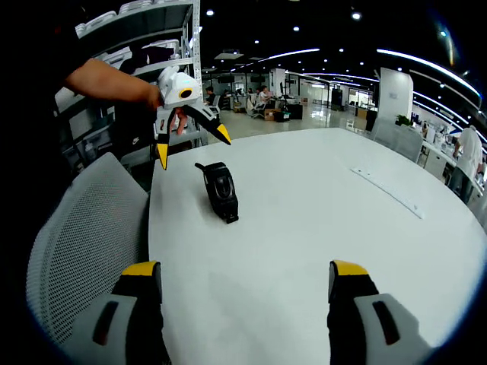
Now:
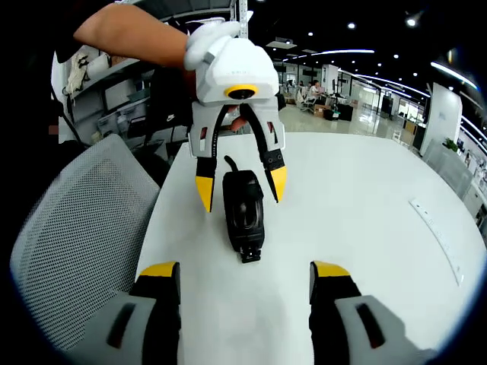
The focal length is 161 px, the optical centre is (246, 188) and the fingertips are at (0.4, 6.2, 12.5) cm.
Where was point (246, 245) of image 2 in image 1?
[227, 211]
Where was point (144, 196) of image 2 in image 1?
[138, 201]
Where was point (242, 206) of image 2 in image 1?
[220, 180]
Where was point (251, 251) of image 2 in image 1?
[231, 213]
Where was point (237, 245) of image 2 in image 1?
[220, 212]
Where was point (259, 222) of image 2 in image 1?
[233, 192]
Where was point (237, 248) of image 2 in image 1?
[221, 214]
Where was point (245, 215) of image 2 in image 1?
[223, 186]
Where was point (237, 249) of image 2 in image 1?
[221, 215]
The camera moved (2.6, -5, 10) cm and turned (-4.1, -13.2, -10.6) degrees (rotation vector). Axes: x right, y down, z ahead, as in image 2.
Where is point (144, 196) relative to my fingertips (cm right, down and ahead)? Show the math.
Match in image 1: (138, 201)
Lens distortion: too large to triangulate
Depth ≈ 27.7 cm
Right of the camera ≈ -20.4 cm
Down from the camera ≈ 1.7 cm
From the fingertips = (right, down, depth) - fingertips = (-20.4, 1.7, 27.7) - (0.4, 6.2, 12.5) = (-20.8, -4.5, 15.2) cm
Would the fingertips close on that exact spot? no
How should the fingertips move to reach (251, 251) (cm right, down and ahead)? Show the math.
Match in image 1: (231, 213)
Lens distortion: small
Corrected for the turn = (231, 213) rotated by (4.1, 13.2, 10.6) degrees = (265, 202)
Shift in y = 202 - 251 = -49 px
Pixels from centre = 202 - 188 = 14 px
Depth = (focal length · move down - pixels from centre · move ahead) / shift = (161 · (-5) - 14 · 10) / (-49) = (-805 - 140) / (-49) = -945 / (-49) = 19.3 cm
Right of the camera ≈ 0.6 cm
Down from the camera ≈ 8.1 cm
From the fingertips = (right, down, depth) - fingertips = (0.6, 8.1, 19.3) - (0.4, 6.2, 12.5) = (0.2, 1.9, 6.8) cm
Would the fingertips close on that exact spot? no
